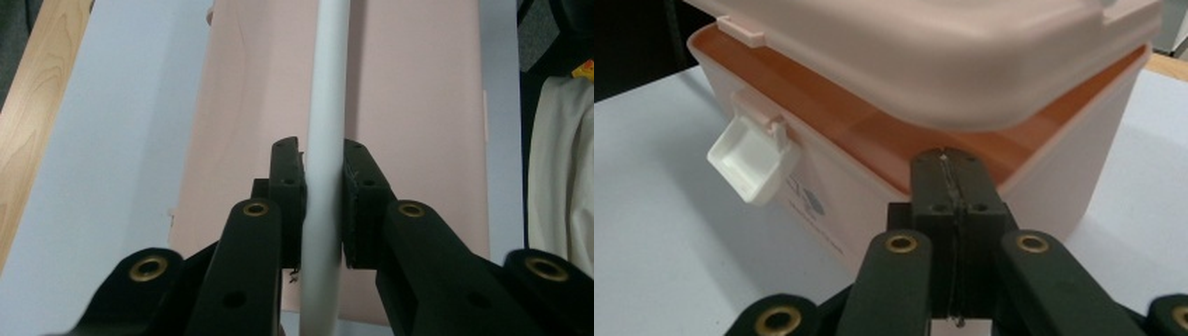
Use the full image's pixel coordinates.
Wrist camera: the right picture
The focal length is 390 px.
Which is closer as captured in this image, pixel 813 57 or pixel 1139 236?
pixel 813 57

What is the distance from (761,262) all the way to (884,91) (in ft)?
0.694

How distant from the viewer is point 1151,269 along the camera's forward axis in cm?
22.4

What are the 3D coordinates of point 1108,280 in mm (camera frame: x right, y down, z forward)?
(129, 66, 223)

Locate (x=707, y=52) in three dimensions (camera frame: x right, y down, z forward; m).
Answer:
(-0.106, -0.067, 0.226)

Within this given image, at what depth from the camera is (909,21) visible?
79 millimetres

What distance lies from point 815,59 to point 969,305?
0.256 ft

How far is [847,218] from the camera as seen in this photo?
181mm

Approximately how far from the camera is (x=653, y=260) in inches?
10.89

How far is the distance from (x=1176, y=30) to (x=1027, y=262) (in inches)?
70.75

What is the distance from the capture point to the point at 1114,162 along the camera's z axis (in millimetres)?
290

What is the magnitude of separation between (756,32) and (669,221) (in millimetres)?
215

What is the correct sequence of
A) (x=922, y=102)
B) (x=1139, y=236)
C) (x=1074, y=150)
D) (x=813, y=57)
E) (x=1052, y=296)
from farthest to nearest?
(x=1139, y=236) > (x=1074, y=150) > (x=813, y=57) > (x=922, y=102) > (x=1052, y=296)

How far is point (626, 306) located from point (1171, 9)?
1793mm

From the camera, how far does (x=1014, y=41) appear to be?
7.5cm

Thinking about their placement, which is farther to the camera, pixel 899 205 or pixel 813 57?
pixel 813 57

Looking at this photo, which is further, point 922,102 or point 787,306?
point 922,102

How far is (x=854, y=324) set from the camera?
0.054 meters

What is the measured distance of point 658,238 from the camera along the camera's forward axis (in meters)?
0.290

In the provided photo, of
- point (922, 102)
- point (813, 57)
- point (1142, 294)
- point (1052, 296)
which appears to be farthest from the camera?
point (1142, 294)

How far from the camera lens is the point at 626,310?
0.251m

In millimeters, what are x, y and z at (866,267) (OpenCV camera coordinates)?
(-4, 17, 66)

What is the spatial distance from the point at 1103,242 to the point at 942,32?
0.221 metres
